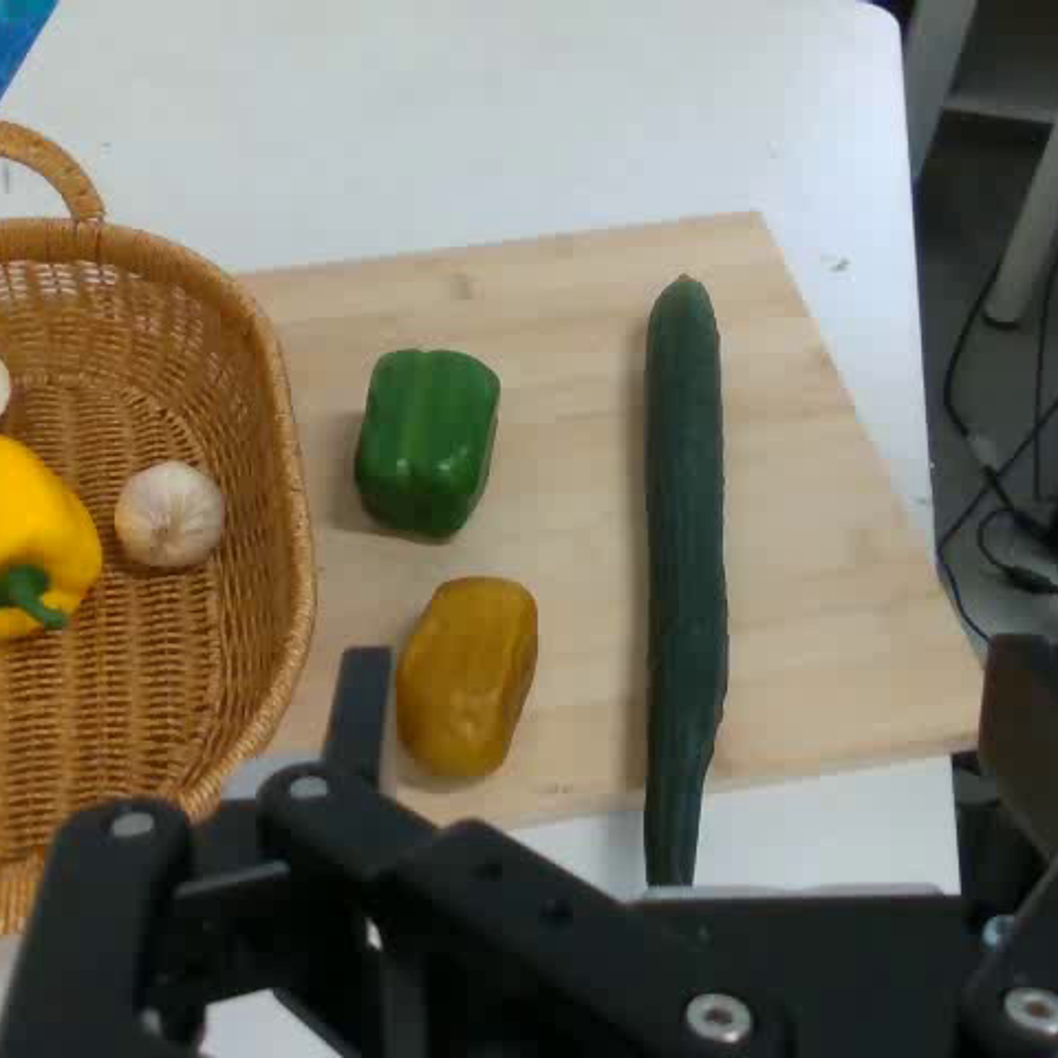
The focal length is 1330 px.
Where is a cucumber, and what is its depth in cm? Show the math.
Location: (686, 574)
Edge pixels: (649, 581), (726, 581)
Size in the image = 726 − 649 = 77 px
Physical size ≈ 3.5 cm
Distance = focal length × physical size / size in the image = 1330 × 3.5 / 77 = 60.5 cm
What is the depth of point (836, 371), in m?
0.727
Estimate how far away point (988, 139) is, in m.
1.937
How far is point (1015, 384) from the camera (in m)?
1.653
